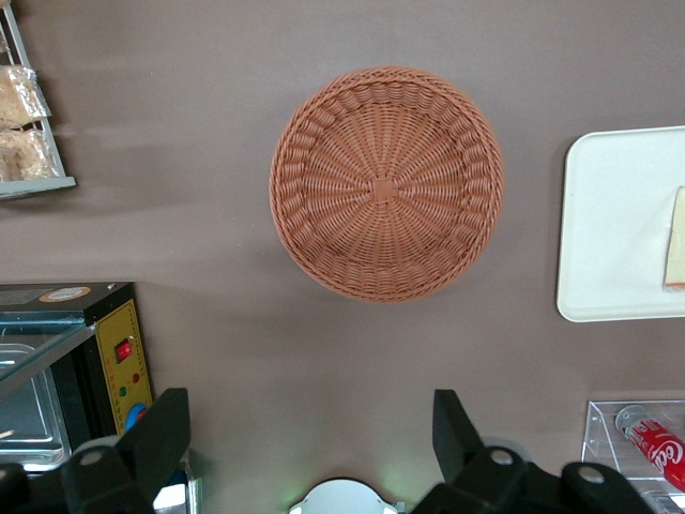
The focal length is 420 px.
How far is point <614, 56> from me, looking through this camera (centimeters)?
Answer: about 51.9 centimeters
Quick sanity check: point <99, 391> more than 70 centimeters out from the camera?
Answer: no
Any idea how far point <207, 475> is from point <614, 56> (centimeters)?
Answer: about 87.8 centimeters
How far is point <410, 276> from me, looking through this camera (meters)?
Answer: about 0.575 meters
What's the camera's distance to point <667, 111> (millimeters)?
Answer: about 533 millimeters
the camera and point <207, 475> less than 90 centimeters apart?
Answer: yes
